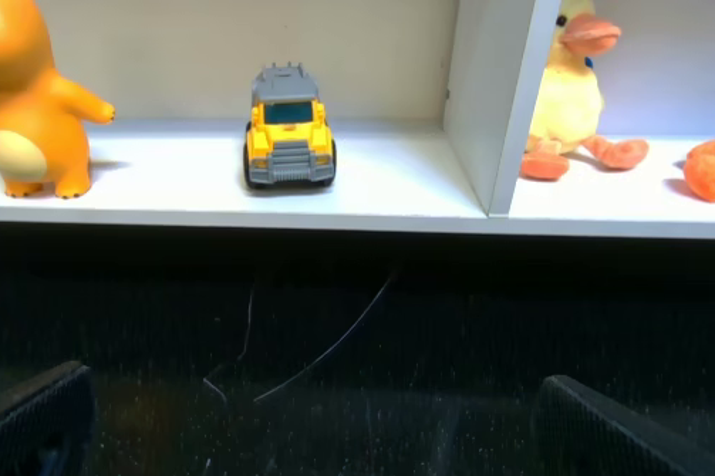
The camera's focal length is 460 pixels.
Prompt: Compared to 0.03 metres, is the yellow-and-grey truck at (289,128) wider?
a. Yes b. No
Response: a.

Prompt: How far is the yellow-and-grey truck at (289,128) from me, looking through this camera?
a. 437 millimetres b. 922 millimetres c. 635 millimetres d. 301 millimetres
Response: d.

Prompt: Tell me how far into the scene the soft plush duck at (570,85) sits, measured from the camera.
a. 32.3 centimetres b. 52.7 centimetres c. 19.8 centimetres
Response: a.

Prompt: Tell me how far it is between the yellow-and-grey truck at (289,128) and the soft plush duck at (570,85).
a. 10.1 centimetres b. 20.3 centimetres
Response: b.

